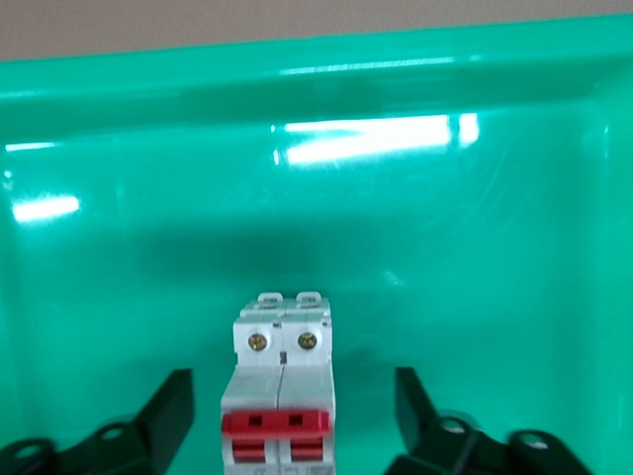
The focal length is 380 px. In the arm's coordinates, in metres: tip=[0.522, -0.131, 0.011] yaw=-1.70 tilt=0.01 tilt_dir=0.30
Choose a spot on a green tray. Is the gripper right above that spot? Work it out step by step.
Green tray: pixel (433, 178)
Where the gripper would land: (293, 378)
Gap right in the image ≈ 0.064 m
Gap up in the image ≈ 0.084 m
Image right, in the arm's axes = (cos(yaw), sin(yaw)) = (cos(-1.70), sin(-1.70)) = (-0.129, -0.992)
Image up, in the arm's axes = (-sin(yaw), cos(yaw)) = (0.992, -0.129)
Move = gap right × image right + gap up × image up = 0.064 × (-0.129, -0.992) + 0.084 × (0.992, -0.129) = (0.075, -0.074) m
Target = tip + move = (0.522, -0.131) + (0.075, -0.074) = (0.597, -0.205) m
Distance to move = √(0.075² + (-0.074)²) = 0.105 m
Lined up (within 0.02 m)? 0.105 ≥ 0.02, so no
